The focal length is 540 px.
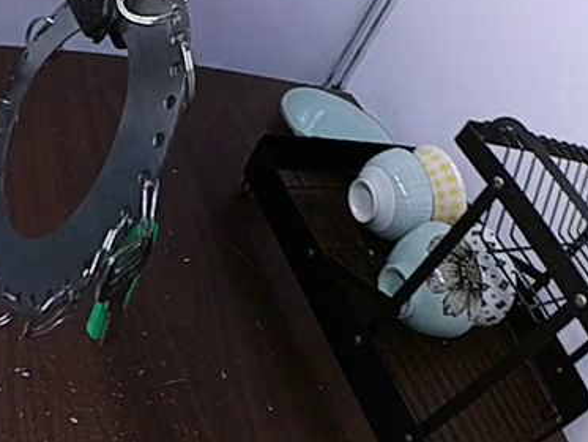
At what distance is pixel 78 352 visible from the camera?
37.8cm

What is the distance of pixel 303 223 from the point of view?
0.498m

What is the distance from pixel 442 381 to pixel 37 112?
20.91 inches

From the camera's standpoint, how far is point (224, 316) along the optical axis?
46.8 cm

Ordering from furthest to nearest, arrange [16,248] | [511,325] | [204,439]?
1. [511,325]
2. [204,439]
3. [16,248]

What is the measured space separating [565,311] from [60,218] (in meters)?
0.419

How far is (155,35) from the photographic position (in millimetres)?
158

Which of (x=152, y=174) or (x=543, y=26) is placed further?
(x=543, y=26)

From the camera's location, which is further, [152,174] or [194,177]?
[194,177]

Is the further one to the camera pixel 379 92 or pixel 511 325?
pixel 379 92

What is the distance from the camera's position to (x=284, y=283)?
20.92 inches

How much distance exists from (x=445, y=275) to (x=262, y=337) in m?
0.177

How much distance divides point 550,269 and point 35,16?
70.4 cm

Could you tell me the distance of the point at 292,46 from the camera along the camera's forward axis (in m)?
0.886

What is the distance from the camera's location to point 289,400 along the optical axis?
17.17 inches

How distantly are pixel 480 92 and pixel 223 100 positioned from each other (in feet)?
1.186

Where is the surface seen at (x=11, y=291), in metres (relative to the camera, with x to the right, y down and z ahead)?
(-0.103, 0.024, 0.175)

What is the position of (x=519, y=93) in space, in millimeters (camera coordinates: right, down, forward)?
(301, -174, 663)

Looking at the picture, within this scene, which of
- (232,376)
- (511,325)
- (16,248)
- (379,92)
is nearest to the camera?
(16,248)

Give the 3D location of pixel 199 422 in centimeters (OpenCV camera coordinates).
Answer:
(-7.2, 15.3, 38.4)

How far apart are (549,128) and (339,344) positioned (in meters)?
0.400

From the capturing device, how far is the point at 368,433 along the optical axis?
0.447 m

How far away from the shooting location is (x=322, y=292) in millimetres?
483
